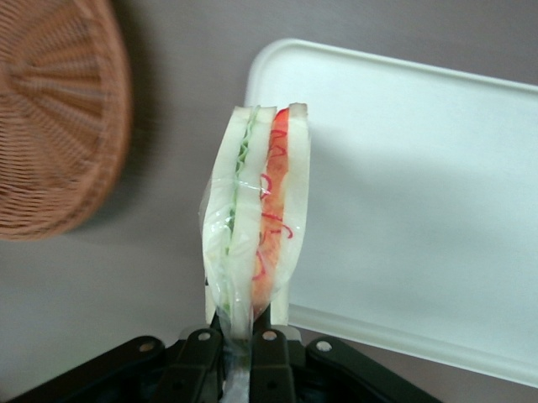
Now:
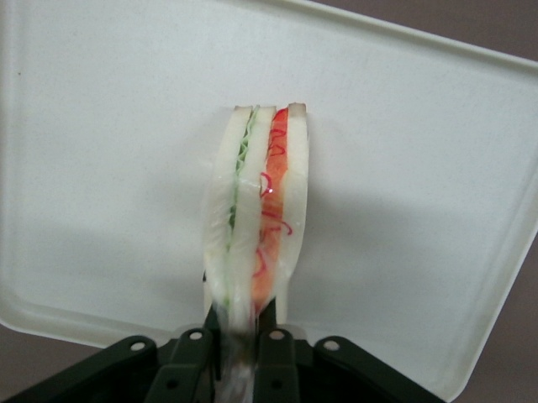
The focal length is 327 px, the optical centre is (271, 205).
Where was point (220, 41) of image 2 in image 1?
[420, 107]
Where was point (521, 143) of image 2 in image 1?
out of view
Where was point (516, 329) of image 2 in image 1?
out of view
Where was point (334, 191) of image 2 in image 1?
[500, 219]
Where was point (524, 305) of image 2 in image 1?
out of view
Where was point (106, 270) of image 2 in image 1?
[308, 271]
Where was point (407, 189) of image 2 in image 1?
out of view
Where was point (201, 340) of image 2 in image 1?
on the gripper
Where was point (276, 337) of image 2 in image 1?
on the gripper
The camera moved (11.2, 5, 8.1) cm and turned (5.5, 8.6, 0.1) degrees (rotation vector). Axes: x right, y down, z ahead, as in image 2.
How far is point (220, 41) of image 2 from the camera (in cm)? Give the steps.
In image 1: (420, 107)
Lens distortion: small
Without the rotation = (420, 107) rotated by (-5.5, -8.6, -0.1) degrees = (361, 144)
Disparity in x = 361 − 220 = 141 px
Pixels from centre = 361 − 271 = 90 px
Depth = (focal length × move right − pixels from centre × move ahead) / disparity = (327 × 11.2 − 90 × 8.1) / 141 = (3662.4 − 729) / 141 = 2933.4 / 141 = 20.8 cm
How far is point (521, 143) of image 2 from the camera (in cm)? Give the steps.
In image 1: out of view, so can't triangulate
Depth ≈ 21.8 cm
